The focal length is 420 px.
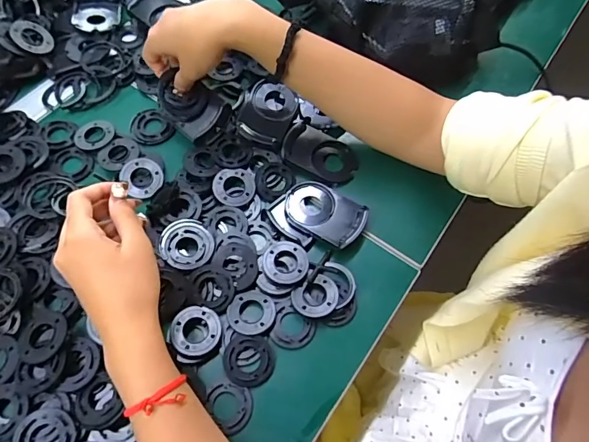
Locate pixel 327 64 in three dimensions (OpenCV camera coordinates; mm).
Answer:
(31, -147, 395)

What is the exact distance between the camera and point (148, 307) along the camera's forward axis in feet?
1.023

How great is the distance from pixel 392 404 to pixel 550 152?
313 mm

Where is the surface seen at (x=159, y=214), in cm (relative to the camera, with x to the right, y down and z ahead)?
(-13.6, -0.6, 42.6)

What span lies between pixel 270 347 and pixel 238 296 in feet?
0.184

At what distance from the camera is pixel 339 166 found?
47.0cm

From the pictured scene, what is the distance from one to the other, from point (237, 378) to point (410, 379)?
21.2 centimetres

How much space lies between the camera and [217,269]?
398 millimetres

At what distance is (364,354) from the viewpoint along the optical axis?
1.282ft

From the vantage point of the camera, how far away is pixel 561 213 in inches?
12.69

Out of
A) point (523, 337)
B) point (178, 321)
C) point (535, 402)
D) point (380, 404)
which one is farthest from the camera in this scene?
point (380, 404)

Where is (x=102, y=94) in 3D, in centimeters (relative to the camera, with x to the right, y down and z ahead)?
(-23.1, -15.2, 50.4)

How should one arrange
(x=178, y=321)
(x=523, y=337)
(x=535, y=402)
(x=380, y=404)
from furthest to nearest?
(x=380, y=404)
(x=178, y=321)
(x=523, y=337)
(x=535, y=402)

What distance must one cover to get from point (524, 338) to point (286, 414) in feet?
0.673

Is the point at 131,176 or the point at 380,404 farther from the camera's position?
the point at 380,404

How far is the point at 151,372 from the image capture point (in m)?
0.296

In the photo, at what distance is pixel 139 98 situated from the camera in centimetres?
50.9

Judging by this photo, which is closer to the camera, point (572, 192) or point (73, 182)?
point (572, 192)

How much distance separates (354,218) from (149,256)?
0.207m

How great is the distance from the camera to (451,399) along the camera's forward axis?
43.1cm

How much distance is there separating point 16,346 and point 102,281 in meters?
0.133

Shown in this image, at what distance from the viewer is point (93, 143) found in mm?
468

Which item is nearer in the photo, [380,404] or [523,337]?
[523,337]
